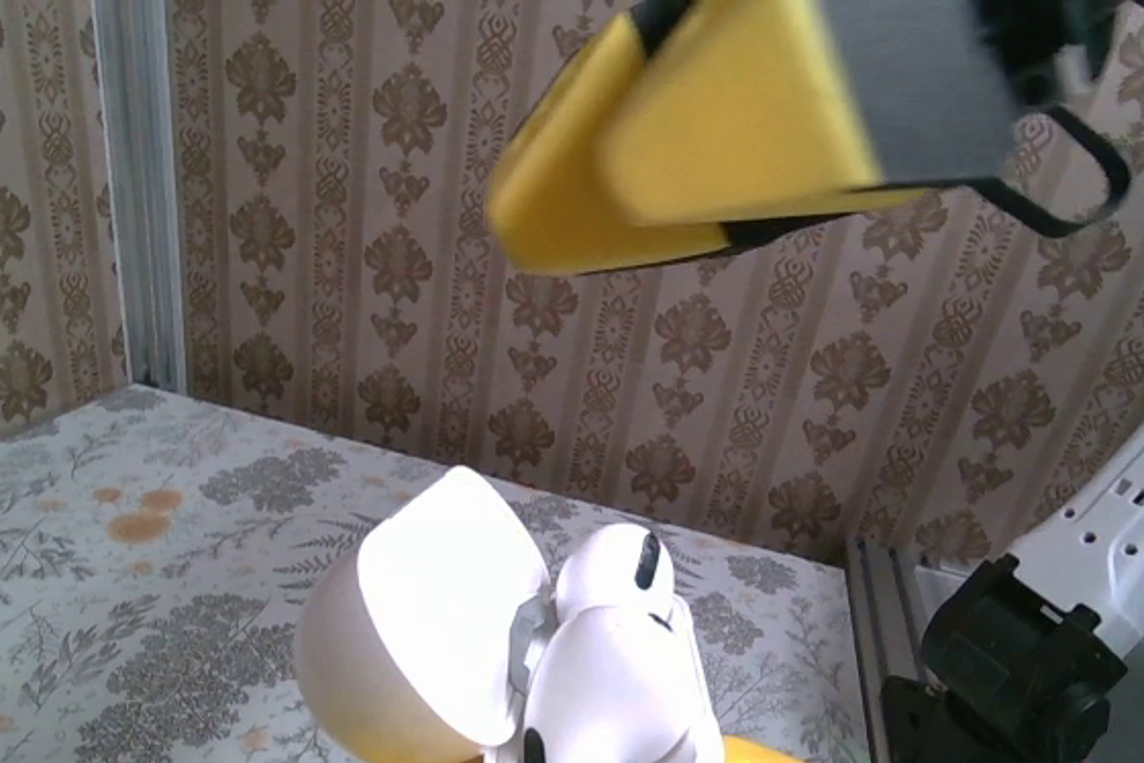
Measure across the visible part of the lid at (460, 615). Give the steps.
Real size ≈ 2.8 cm
Edge pixels: (320, 724), (539, 555)
Size in the image = √((539 - 320)² + (724 - 555)²) = 277 px
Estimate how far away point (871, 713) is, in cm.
53.9
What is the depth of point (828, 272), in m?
0.663
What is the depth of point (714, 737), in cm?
6.9
